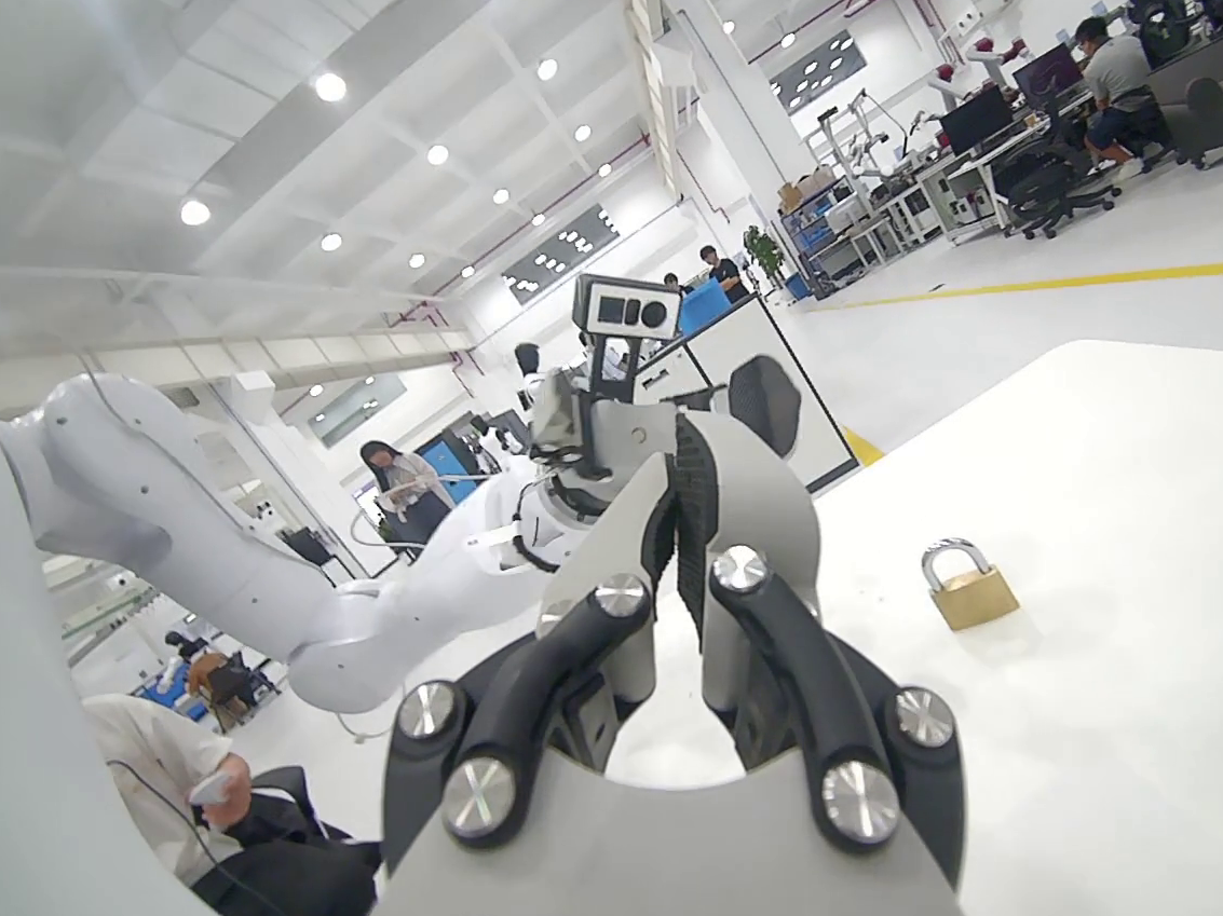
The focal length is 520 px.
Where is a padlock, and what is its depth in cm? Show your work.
Position in the image: (973, 598)
Edges: (934, 601), (992, 566)
Size in the image = sqrt((992 - 934)^2 + (601 - 566)^2) = 68 px
Real size: about 4.1 cm
Distance = focal length * real size / size in the image = 520 * 4.1 / 68 = 31.4 cm
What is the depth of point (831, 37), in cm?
593.5
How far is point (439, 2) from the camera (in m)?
3.243
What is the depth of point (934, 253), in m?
5.196
